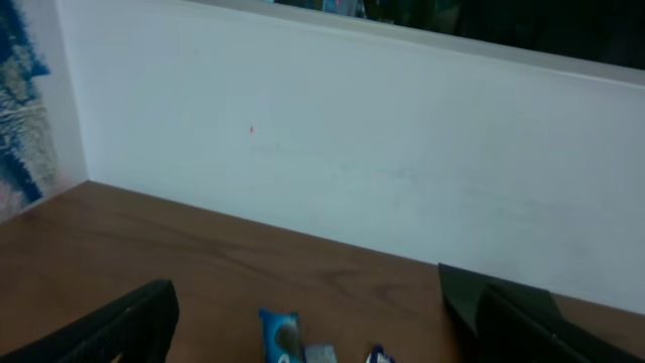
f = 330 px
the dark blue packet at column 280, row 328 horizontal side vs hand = Left
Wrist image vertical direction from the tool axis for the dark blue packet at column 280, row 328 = Down
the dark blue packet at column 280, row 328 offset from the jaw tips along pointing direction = 19.5 cm
